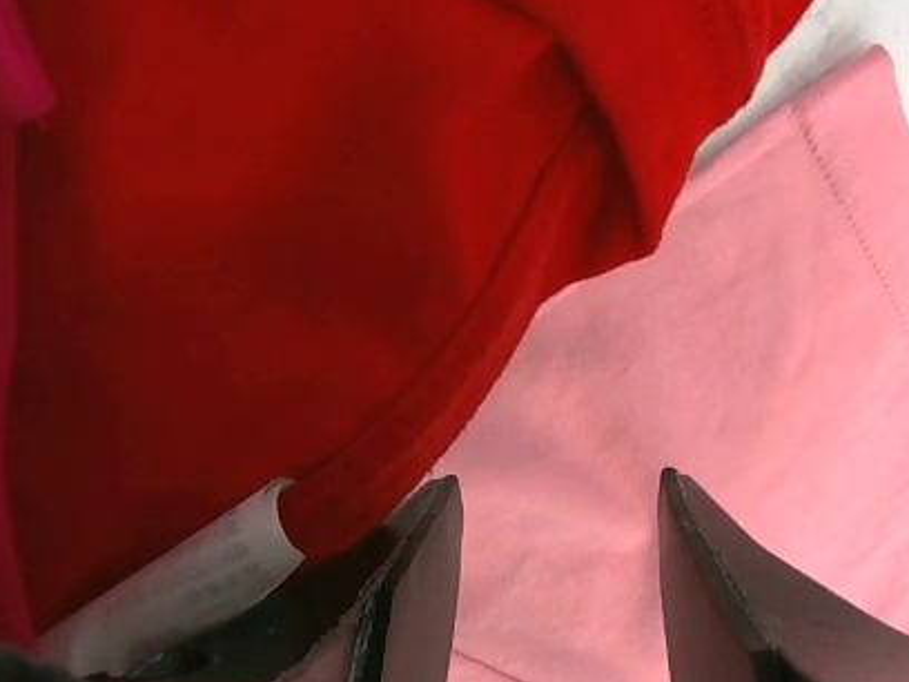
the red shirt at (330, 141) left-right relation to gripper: Left
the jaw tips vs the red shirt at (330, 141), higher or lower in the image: Lower
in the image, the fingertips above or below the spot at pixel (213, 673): Above
